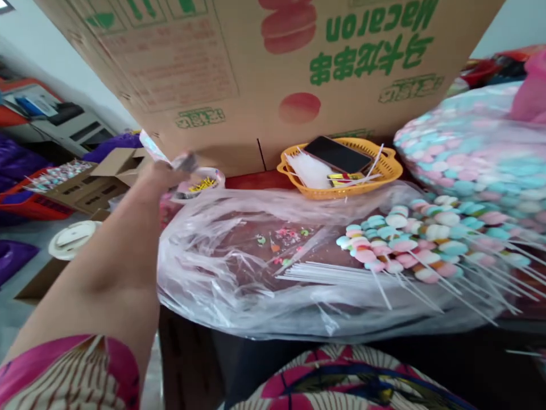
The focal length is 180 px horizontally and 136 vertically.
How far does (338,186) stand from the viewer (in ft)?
1.396

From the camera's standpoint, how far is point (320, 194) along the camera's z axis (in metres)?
0.451

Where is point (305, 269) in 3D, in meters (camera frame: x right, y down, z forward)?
(0.057, 0.153, 0.325)

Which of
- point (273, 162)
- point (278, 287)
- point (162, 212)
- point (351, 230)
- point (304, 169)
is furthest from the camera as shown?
point (273, 162)

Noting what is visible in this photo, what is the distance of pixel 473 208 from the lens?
32.9 cm

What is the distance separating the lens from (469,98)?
443 millimetres

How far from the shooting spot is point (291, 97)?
15.79 inches

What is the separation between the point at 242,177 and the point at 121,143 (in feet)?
6.011

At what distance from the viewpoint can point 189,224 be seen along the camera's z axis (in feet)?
1.115

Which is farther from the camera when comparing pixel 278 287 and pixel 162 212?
pixel 162 212

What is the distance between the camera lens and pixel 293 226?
0.402 meters

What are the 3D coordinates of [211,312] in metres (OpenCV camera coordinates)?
(-0.094, 0.217, 0.267)

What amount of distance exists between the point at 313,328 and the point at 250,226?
25.2cm

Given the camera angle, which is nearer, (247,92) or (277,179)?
(247,92)

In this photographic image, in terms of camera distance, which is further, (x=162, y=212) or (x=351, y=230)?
(x=162, y=212)

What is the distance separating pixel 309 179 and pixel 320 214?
0.145m

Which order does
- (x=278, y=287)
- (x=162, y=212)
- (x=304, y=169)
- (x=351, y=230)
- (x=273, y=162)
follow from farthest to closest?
1. (x=273, y=162)
2. (x=304, y=169)
3. (x=162, y=212)
4. (x=351, y=230)
5. (x=278, y=287)

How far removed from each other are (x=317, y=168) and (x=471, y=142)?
26.7 cm

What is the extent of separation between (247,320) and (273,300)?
5.3 centimetres

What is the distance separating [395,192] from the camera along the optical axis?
38.4cm

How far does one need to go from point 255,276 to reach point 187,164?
0.340 meters

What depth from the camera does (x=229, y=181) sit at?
529mm

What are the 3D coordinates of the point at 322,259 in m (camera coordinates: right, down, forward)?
(0.094, 0.137, 0.348)
